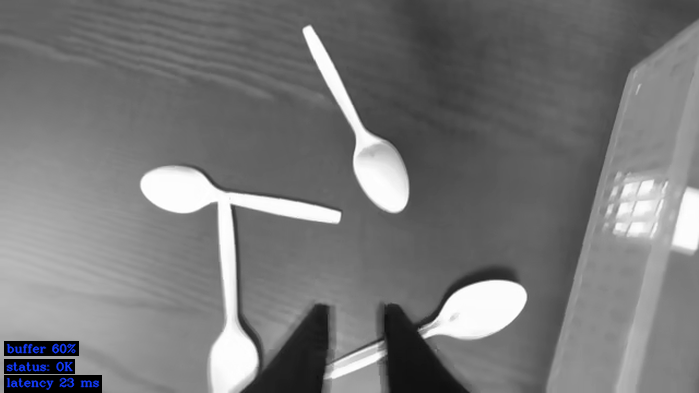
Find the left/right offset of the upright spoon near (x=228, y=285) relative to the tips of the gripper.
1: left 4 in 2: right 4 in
1

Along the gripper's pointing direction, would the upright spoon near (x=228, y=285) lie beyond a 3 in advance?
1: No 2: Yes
2

